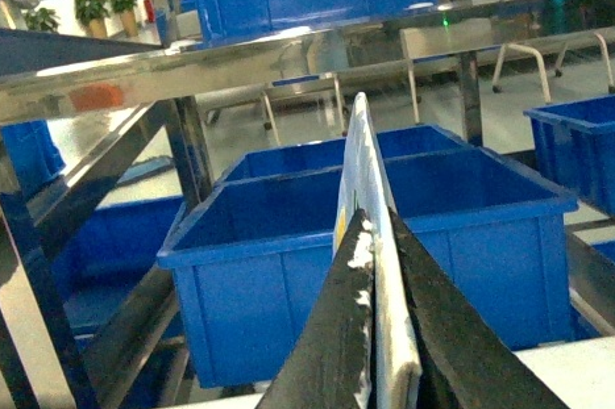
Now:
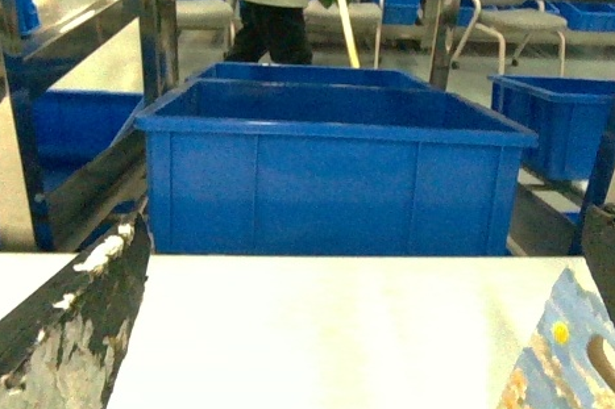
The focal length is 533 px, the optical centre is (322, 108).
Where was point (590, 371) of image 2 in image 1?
out of view
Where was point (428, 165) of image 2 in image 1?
[464, 250]
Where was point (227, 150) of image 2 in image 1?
[252, 273]
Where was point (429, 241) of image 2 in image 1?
hidden
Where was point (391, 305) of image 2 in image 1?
out of view
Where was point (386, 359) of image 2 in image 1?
out of view
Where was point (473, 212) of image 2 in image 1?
[524, 290]
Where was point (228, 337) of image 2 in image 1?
out of view
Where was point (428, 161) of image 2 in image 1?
[463, 246]
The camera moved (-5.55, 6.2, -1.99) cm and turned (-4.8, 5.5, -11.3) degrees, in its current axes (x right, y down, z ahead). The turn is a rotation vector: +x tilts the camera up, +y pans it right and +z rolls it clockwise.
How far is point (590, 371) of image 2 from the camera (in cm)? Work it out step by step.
Same point in image 1: out of view, so can't triangulate
Depth ≈ 30.2 cm
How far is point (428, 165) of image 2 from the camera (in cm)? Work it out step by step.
Same point in image 1: (464, 250)
Lens distortion: small
With the camera's turn undone = (464, 250) rotated by (4.8, -5.5, 11.3) degrees = (384, 220)
Parallax in y = 220 - 165 = 55 px
Pixels from centre = 220 - 108 = 112 px
Depth = (focal length * move down - pixels from centre * move ahead) / parallax = (533 * 6.2 - 112 * (-1.99)) / 55 = (3304.6 - (-222.88)) / 55 = 3527.48 / 55 = 64.1 cm
